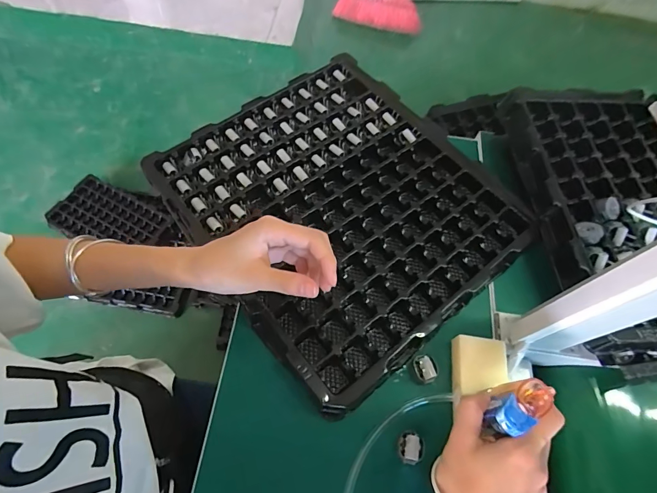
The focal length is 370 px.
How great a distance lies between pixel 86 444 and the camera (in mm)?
262

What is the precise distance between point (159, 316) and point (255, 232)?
39.58 inches

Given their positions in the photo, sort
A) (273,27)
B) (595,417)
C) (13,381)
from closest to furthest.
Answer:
(13,381) < (595,417) < (273,27)

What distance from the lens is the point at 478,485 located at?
0.28 metres

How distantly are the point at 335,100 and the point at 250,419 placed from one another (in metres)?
0.44

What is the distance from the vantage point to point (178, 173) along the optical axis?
485mm

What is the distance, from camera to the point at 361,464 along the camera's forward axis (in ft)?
1.17

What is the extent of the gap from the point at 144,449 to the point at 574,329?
1.314 ft

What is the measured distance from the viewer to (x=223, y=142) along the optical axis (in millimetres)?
512

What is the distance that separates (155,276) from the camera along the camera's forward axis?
1.046ft

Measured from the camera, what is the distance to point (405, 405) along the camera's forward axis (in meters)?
0.38

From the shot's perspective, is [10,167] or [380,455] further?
[10,167]

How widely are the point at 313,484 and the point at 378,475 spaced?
0.06m

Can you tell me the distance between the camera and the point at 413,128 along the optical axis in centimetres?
53.0

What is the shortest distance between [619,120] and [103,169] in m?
1.63

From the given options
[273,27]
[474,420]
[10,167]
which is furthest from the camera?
[273,27]

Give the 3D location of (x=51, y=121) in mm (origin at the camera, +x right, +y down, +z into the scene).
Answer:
(-1192, -537, 1587)

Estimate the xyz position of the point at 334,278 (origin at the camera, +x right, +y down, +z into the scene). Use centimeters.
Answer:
(0.4, 2.6, 29.6)

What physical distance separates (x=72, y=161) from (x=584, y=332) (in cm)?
175.6

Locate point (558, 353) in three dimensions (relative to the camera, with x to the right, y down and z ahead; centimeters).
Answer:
(26.0, 12.2, 42.3)

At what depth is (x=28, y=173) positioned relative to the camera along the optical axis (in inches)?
58.29

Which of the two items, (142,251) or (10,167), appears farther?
(10,167)

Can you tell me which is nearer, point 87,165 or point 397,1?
point 87,165
